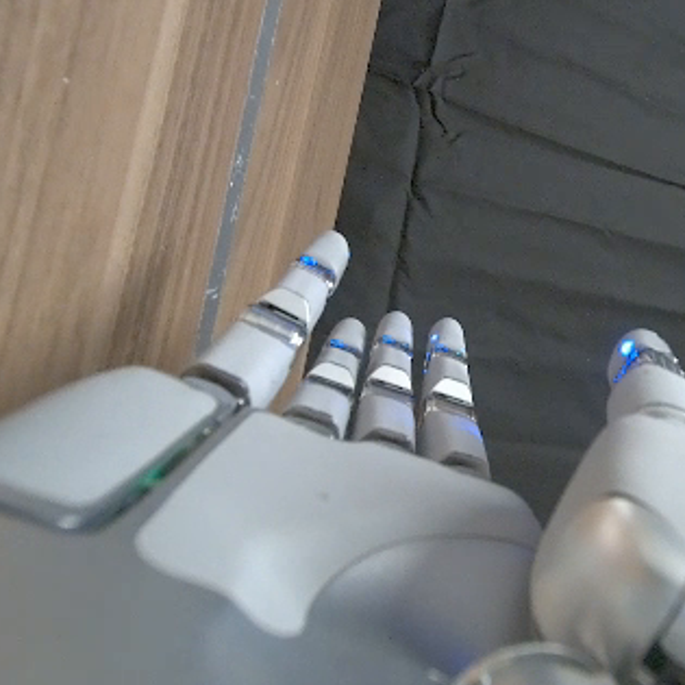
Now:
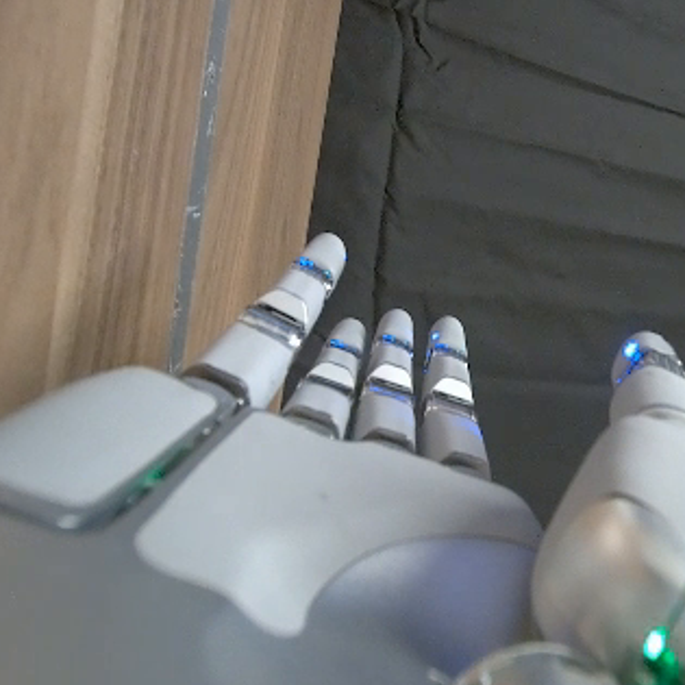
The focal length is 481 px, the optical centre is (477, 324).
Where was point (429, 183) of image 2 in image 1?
[440, 248]
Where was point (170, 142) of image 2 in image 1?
[196, 233]
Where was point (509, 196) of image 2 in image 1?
[518, 262]
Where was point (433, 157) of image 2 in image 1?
[445, 223]
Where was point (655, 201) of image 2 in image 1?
[662, 269]
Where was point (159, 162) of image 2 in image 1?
[184, 253]
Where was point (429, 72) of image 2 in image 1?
[444, 144]
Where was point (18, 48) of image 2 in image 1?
[65, 173]
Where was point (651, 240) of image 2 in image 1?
[658, 307]
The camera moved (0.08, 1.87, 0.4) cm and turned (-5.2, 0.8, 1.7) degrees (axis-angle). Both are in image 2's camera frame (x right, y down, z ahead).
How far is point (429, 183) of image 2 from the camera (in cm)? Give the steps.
Same point in image 1: (440, 248)
Lens distortion: small, but non-square pixels can throw off triangulation
Estimated depth ≈ 60.9 cm
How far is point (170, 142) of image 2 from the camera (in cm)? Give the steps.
Same point in image 1: (196, 233)
Lens distortion: small, but non-square pixels can throw off triangulation
Estimated depth ≈ 20.6 cm
